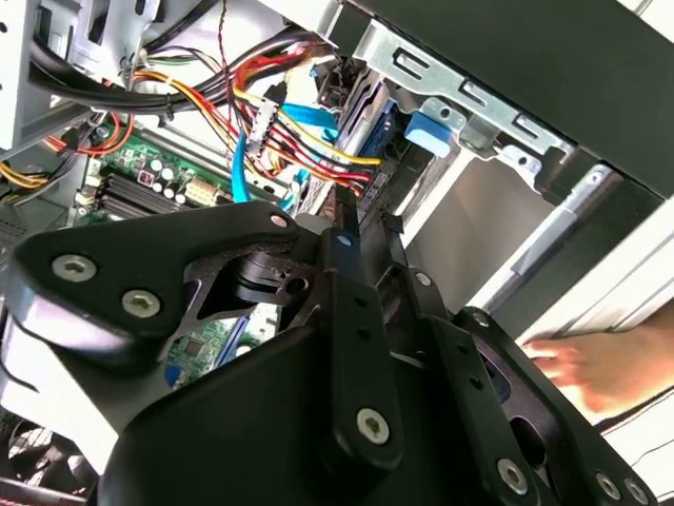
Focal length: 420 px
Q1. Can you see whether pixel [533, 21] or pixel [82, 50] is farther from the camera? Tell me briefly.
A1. Pixel [82, 50].

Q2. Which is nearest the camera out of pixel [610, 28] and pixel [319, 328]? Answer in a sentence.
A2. It looks like pixel [319, 328] is nearer.

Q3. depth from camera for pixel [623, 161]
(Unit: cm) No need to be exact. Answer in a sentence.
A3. It's 14 centimeters away.

